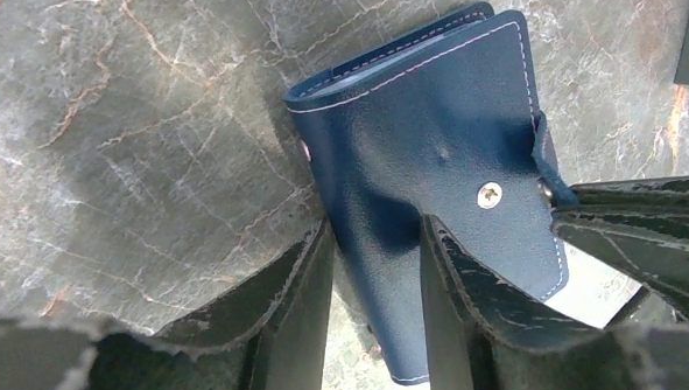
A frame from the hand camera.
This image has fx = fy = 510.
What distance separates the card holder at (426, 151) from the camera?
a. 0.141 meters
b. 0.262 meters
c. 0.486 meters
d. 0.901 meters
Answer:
a
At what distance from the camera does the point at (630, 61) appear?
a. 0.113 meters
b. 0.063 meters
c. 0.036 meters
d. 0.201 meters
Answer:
d
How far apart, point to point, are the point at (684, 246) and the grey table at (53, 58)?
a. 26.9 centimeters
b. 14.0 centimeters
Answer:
b
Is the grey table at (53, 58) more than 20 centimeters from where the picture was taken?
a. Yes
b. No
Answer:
b
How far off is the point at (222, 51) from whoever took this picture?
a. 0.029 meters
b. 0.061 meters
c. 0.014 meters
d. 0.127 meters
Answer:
d
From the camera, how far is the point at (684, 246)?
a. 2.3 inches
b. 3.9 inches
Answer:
b
